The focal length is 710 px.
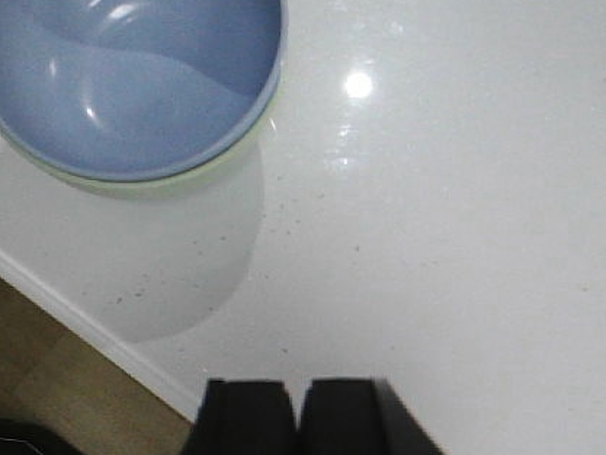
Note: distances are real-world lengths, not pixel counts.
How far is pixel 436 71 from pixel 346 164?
0.074 m

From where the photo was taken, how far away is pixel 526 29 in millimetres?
398

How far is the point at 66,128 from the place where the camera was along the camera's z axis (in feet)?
1.090

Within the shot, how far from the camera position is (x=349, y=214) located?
35.2 centimetres

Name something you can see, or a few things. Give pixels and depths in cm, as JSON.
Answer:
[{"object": "blue bowl", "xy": [128, 37], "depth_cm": 35.5}]

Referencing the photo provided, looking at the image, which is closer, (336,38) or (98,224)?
(98,224)

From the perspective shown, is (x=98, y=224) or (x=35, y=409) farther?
(x=35, y=409)

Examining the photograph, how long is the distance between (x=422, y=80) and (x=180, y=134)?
0.132 metres

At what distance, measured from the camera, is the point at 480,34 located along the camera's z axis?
15.55 inches

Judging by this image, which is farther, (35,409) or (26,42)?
(35,409)

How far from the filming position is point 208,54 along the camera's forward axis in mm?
351

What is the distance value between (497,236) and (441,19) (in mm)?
128

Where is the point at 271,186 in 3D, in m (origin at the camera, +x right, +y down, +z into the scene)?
(-0.016, -0.020, 0.355)

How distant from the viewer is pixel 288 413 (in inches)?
4.01

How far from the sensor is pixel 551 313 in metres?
0.339

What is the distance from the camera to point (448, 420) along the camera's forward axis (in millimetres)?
319

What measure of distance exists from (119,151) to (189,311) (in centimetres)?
8.3

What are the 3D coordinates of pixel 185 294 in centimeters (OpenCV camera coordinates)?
(-5.5, 3.1, 33.3)
